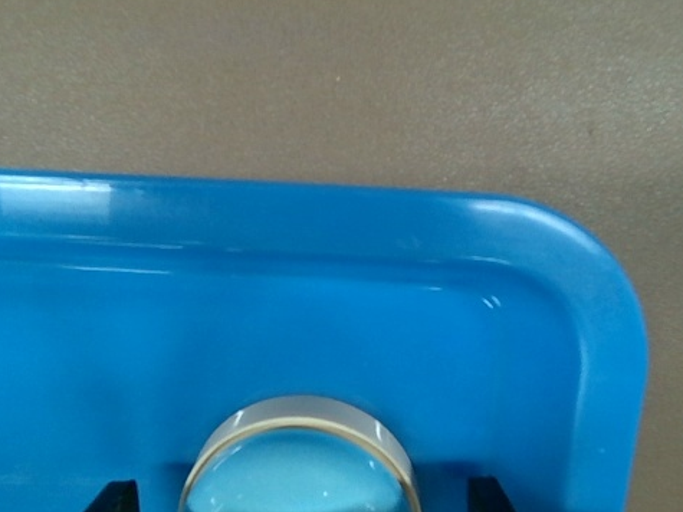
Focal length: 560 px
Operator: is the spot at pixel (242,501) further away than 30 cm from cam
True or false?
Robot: false
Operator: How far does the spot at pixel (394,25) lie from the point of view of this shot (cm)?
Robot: ~14 cm
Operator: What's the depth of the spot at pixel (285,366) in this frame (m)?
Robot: ~0.15 m
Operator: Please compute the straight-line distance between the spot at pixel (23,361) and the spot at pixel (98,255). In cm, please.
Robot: ~4 cm
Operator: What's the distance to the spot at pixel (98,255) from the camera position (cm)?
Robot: ~14 cm
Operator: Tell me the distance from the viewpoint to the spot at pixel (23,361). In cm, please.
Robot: ~15 cm
